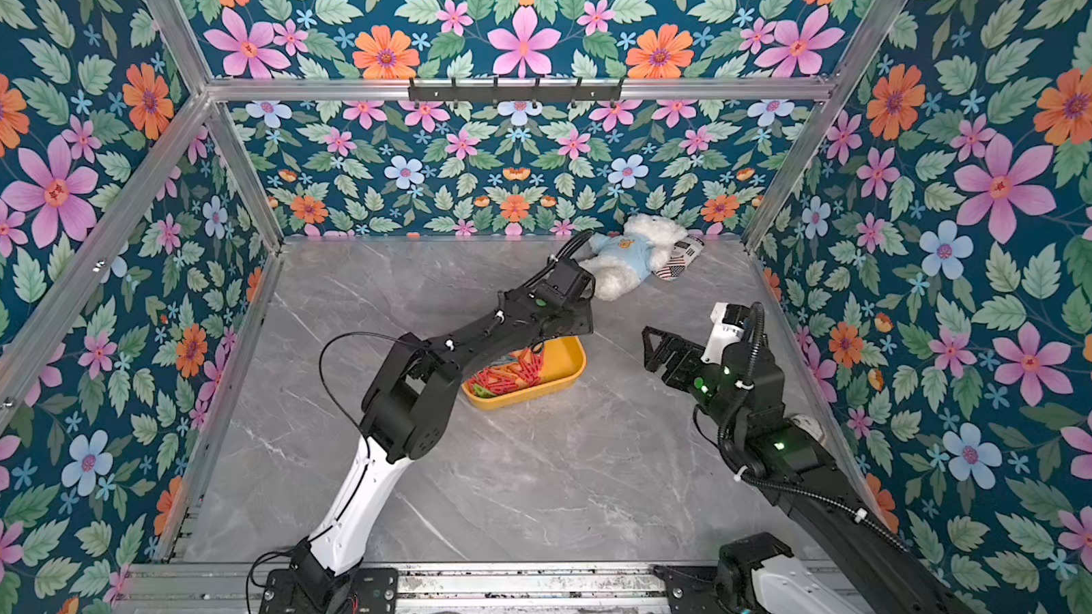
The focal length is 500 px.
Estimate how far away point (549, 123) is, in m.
1.030
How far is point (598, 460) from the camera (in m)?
0.890
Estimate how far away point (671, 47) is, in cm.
90.5
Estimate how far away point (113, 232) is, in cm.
70.2
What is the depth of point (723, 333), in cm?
69.1
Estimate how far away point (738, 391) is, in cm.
57.3
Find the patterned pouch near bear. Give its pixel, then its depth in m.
(684, 250), 1.159 m
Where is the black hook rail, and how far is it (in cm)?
(422, 91), 93.4 cm
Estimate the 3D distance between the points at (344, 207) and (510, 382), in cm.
58.6
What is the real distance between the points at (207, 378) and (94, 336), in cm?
29.9
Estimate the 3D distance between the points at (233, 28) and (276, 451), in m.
0.747
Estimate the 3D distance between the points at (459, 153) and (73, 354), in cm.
74.7
